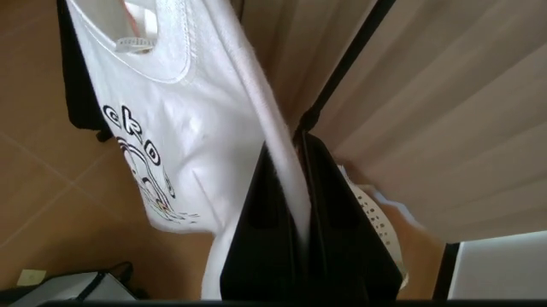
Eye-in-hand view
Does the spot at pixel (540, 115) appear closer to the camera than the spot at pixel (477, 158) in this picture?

Yes.

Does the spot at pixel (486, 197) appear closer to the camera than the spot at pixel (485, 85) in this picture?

No.

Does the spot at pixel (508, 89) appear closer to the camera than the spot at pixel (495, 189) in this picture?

Yes.

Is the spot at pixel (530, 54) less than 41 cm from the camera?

No.

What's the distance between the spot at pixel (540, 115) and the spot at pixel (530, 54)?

Approximately 21.8 cm.

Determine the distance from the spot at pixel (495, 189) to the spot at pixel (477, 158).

Approximately 19.3 cm.

